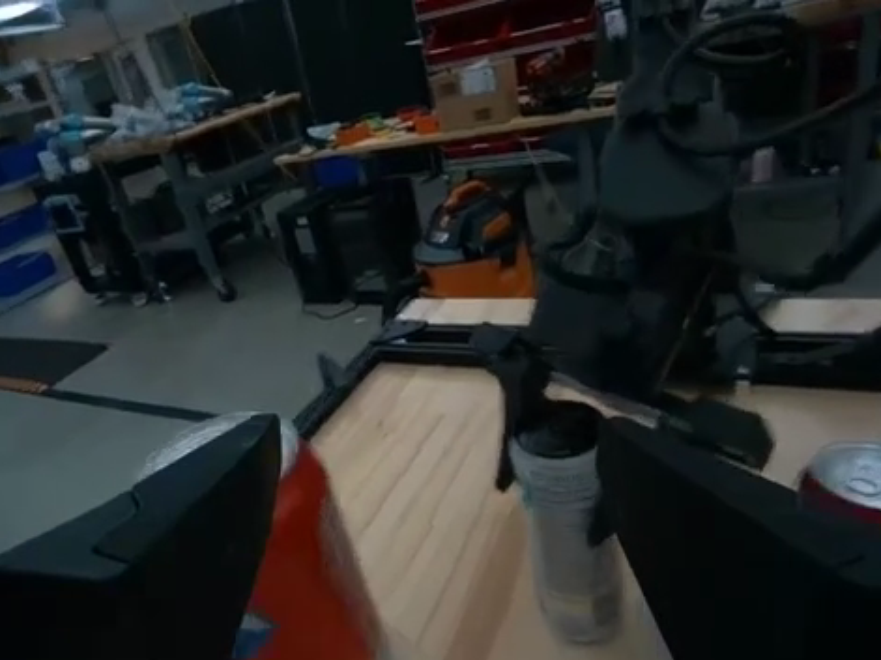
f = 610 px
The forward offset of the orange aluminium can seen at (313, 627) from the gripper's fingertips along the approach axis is 5.5 centimeters.
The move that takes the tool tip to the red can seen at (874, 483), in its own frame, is 23.3 centimeters right, 11.4 centimeters down and 16.4 centimeters forward.
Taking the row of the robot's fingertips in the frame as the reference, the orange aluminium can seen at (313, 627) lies below it.
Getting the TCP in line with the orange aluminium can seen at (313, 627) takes 3.5 centimeters left and 9.7 centimeters down.
